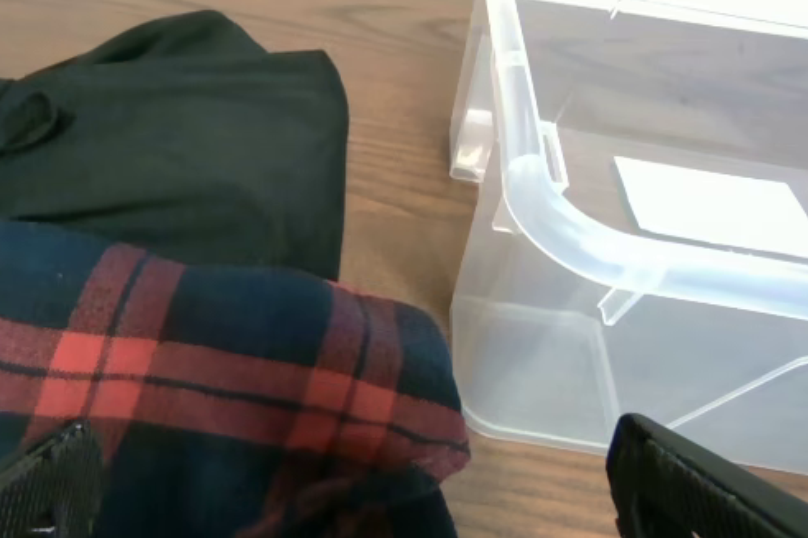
* **L/R of the plaid cloth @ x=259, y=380 w.r.t. gripper:** Left.
* **remaining stroke from the gripper tips to the plaid cloth:** 7 cm.
* **camera range to the black garment @ x=163, y=145:** 25 cm.
